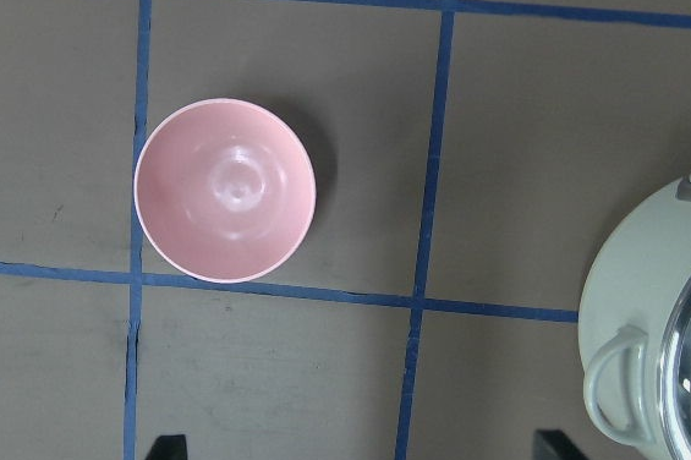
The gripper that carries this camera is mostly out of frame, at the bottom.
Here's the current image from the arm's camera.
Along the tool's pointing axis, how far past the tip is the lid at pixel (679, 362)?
6.8 in

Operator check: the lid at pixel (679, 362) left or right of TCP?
right

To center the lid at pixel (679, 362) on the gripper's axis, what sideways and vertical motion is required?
right: 8.1 in, down: 1.3 in

